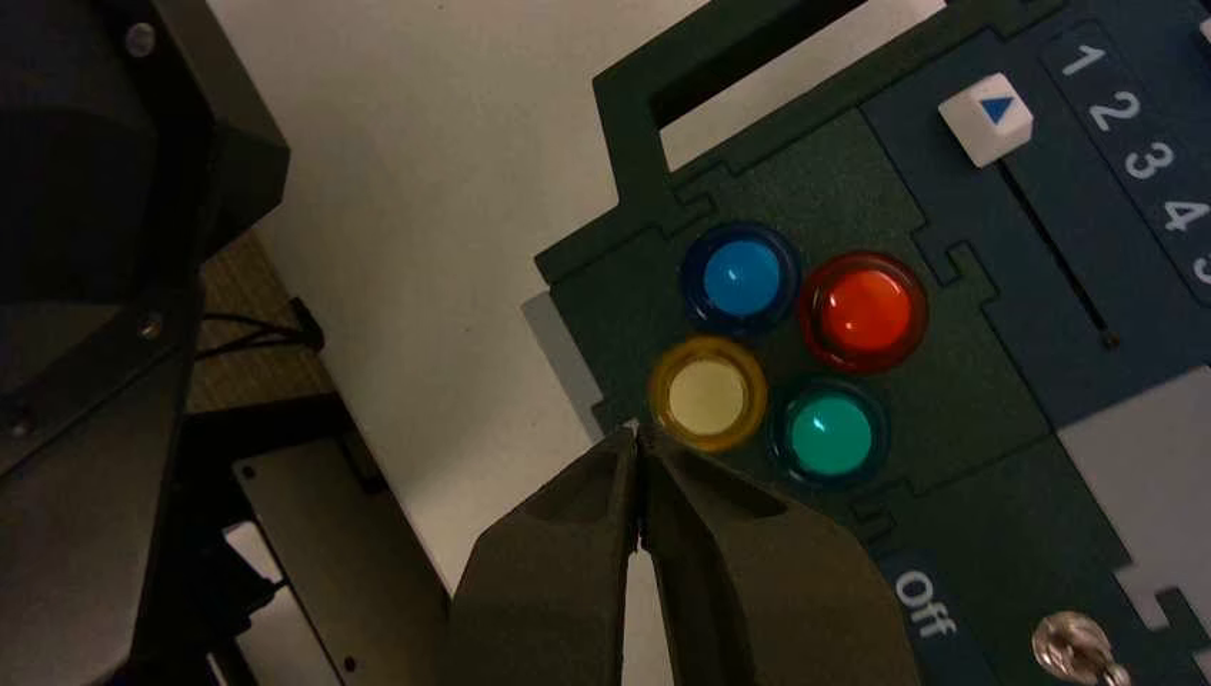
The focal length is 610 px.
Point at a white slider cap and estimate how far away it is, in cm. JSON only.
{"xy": [990, 120], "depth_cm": 14.3}
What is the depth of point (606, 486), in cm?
10.2
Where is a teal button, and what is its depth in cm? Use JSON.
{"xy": [828, 433], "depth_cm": 15.7}
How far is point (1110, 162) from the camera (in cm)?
14.9
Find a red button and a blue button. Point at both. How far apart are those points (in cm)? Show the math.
Red button: at (864, 313), depth ≈ 15.5 cm
Blue button: at (737, 276), depth ≈ 16.1 cm
Difference across the image ≈ 3.3 cm
Depth difference = 16.1 - 15.5 = 0.6 cm
Straight-line distance = sqrt(difference across the image^2 + depth difference^2) = sqrt(3.3^2 + 0.6^2) = 3.4 cm
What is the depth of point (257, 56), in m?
0.301
